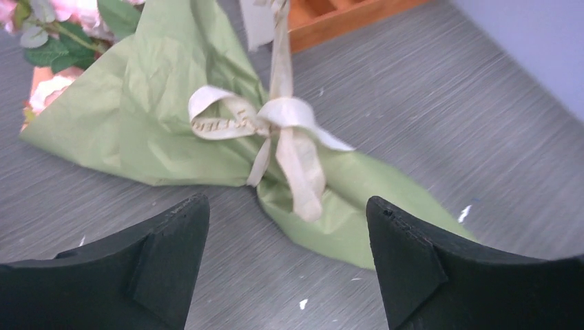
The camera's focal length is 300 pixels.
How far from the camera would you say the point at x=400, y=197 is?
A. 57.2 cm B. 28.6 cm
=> B
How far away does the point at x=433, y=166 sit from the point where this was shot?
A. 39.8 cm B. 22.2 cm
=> A
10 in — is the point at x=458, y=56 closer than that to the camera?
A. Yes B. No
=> B
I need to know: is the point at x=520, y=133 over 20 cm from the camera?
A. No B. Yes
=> B
